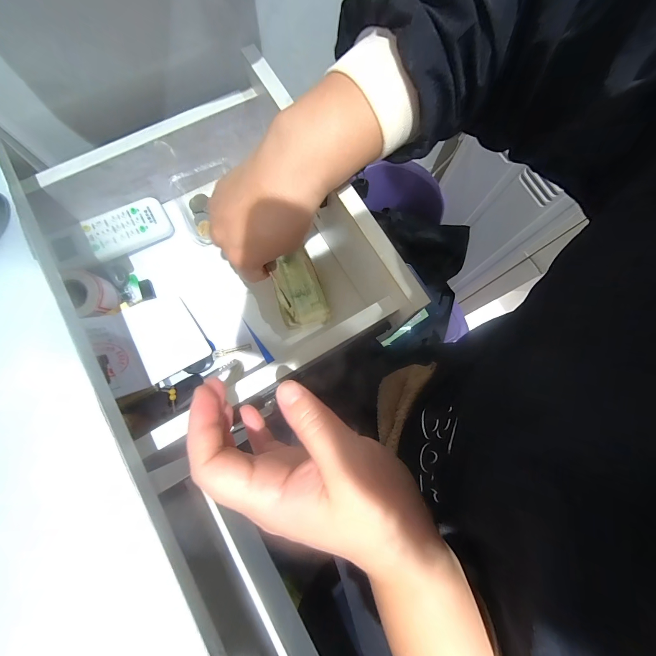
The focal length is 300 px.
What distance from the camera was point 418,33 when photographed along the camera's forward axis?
0.577ft

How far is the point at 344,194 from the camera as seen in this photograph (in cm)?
24.9

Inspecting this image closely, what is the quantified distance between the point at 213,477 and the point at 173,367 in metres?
0.18

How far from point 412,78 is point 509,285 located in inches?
22.93

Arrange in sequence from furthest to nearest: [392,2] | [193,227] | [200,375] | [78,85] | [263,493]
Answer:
[78,85] > [193,227] > [200,375] > [392,2] > [263,493]

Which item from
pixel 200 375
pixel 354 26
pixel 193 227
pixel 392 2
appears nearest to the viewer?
pixel 392 2

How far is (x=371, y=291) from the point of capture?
12.85 inches

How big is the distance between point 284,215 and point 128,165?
199 millimetres

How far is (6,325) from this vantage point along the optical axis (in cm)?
67.4

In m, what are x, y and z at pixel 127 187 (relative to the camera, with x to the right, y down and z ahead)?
(-0.212, -0.149, 0.314)

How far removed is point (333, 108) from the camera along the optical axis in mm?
192

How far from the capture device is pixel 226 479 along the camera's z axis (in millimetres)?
138

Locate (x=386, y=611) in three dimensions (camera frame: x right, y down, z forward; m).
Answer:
(0.031, 0.150, 0.157)

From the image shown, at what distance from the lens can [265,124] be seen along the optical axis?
1.084 ft

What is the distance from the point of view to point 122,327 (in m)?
0.29

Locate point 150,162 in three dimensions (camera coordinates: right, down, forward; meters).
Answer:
(-0.181, -0.169, 0.303)

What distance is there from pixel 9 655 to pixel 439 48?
1126mm

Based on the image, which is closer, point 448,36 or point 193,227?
point 448,36

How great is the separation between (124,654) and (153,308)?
939 millimetres

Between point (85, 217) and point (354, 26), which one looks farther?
point (85, 217)

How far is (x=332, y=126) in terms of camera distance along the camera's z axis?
19.3 cm

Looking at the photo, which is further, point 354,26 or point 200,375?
point 200,375

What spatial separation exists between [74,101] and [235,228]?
39.5 centimetres
